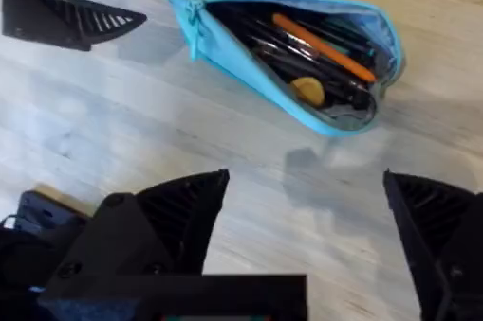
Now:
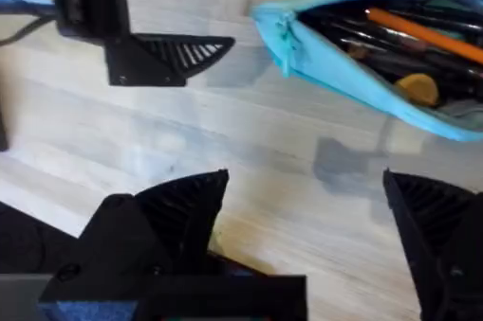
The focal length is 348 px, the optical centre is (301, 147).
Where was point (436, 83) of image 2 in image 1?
[322, 88]
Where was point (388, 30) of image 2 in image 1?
[290, 35]
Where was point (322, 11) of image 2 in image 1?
[230, 6]
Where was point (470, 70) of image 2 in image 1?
[351, 81]
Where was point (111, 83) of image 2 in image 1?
[4, 33]
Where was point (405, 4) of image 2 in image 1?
[307, 16]
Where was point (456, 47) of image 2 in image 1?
[342, 60]
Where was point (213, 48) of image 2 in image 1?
[123, 20]
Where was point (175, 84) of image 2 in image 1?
[78, 47]
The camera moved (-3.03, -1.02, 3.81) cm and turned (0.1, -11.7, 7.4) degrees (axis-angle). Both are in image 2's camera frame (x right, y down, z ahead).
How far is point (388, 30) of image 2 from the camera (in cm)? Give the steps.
Match in image 1: (290, 35)
Lens distortion: small
Corrected for the turn = (290, 35) rotated by (-0.1, 11.7, -7.4) degrees = (347, 32)
Shift in x = 347 − 388 = -41 px
Pixels from centre = 347 − 301 = 46 px
Depth = (focal length × move right − pixels from centre × move ahead) ÷ shift = (348 × (-3.03) − 46 × 3.81) ÷ (-41) = (-1054.44 − 175.26) ÷ (-41) = -1229.7 ÷ (-41) = 30.0 cm
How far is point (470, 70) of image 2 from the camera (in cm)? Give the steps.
Match in image 1: (351, 81)
Lens distortion: small
Corrected for the turn = (351, 81) rotated by (-0.1, 11.7, -7.4) degrees = (417, 67)
Shift in x = 417 − 470 = -53 px
Pixels from centre = 417 − 301 = 116 px
Depth = (focal length × move right − pixels from centre × move ahead) ÷ shift = (348 × (-3.03) − 116 × 3.81) ÷ (-53) = (-1054.44 − 441.96) ÷ (-53) = -1496.4 ÷ (-53) = 28.2 cm
